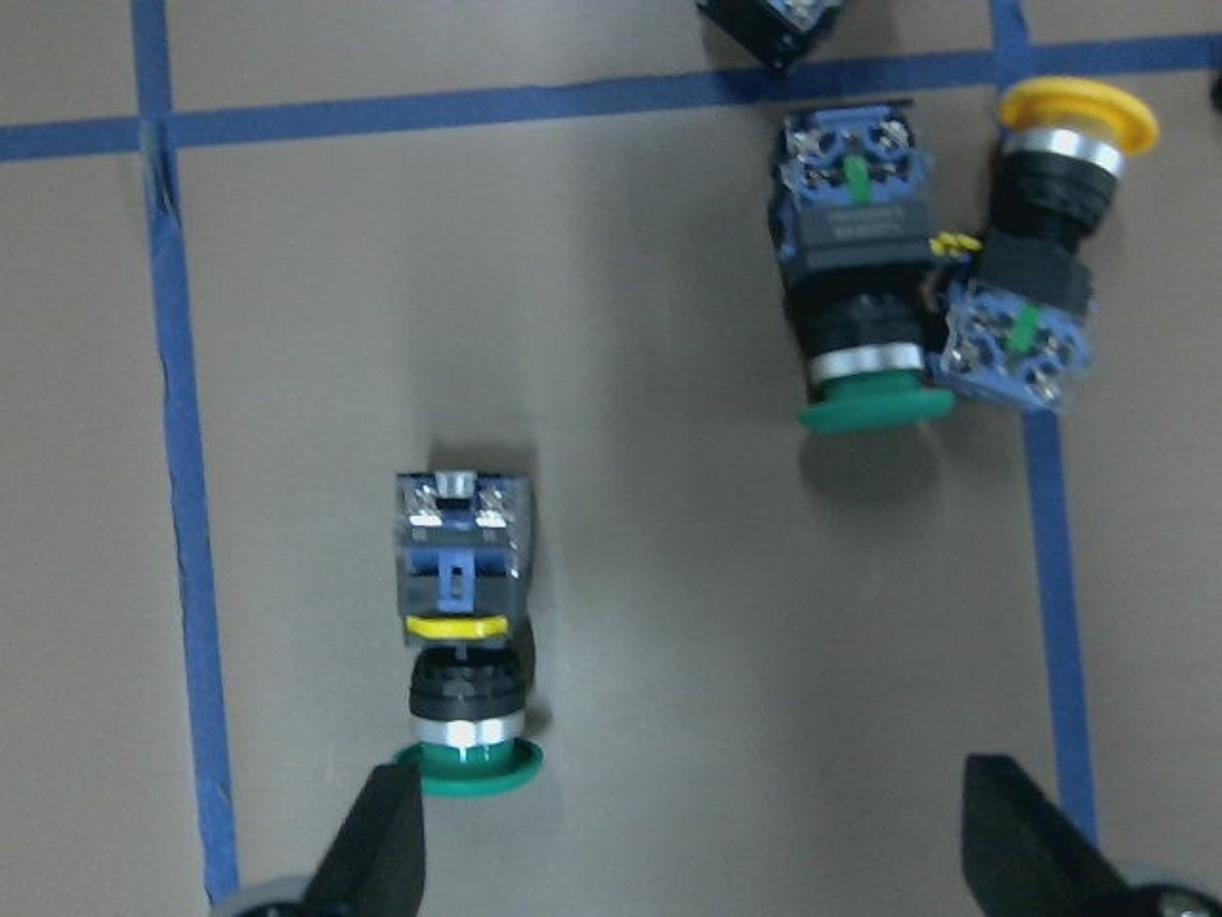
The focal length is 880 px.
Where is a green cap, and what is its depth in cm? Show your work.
Location: (871, 400)
Opposite edges: (805, 409), (947, 391)
Size in the image = √((947 − 805)² + (409 − 391)²) = 143 px
Actual size ≈ 3.7 cm
Depth = focal length × actual size / size in the image = 880 × 3.7 / 143 = 22.8 cm
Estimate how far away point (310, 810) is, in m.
0.25
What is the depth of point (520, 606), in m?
0.24
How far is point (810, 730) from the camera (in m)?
0.25
